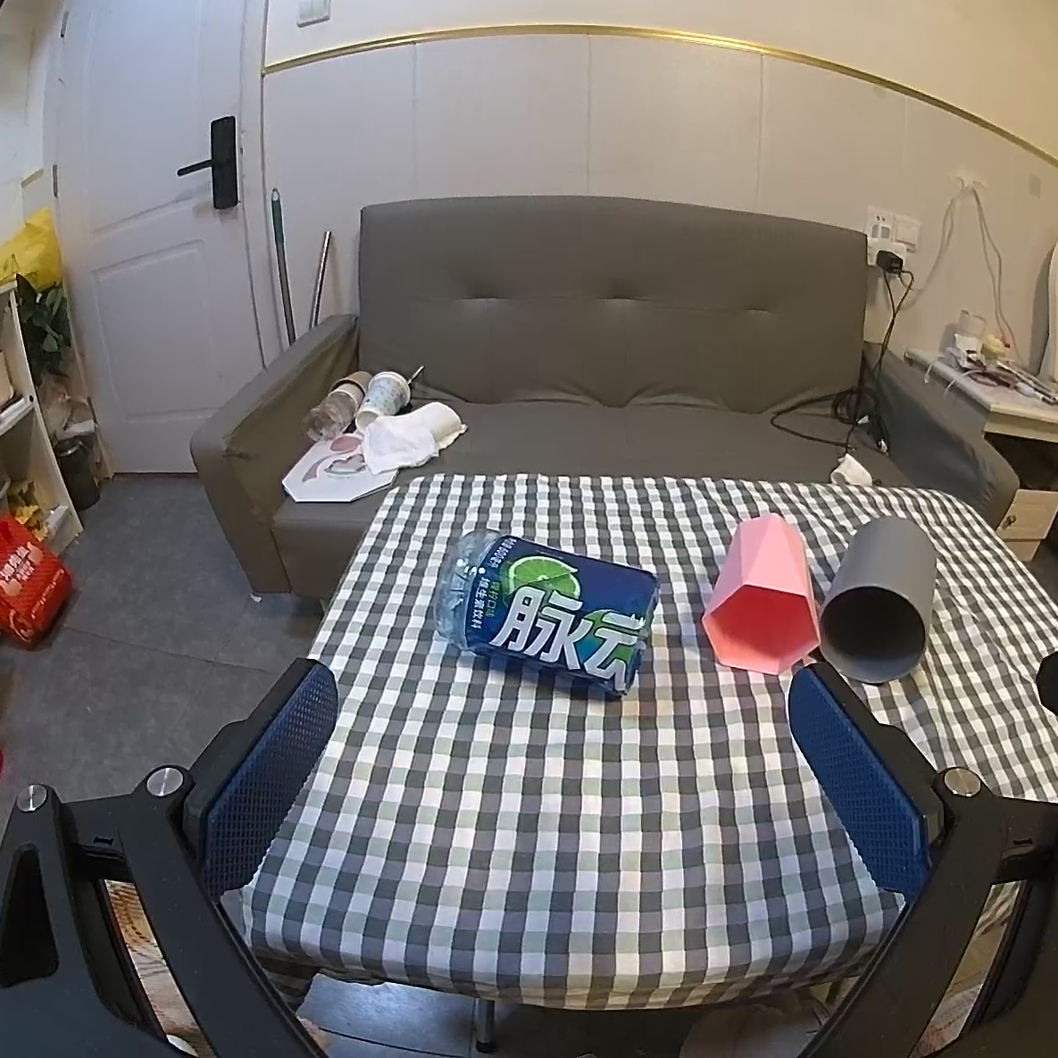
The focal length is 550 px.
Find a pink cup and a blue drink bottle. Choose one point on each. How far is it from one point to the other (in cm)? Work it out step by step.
Pink cup: pixel (761, 602), depth ≈ 28.1 cm
Blue drink bottle: pixel (555, 612), depth ≈ 26.3 cm
Gap across the image ≈ 11.1 cm
Depth gap = 28.1 - 26.3 = 1.8 cm
Distance = √(gap across the image² + depth gap²) = √(11.1² + 1.8²) = 11.2 cm
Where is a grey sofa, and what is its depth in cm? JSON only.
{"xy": [608, 362], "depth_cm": 113.6}
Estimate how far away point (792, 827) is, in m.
0.212
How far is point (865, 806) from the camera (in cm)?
7.1
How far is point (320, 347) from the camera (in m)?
1.027
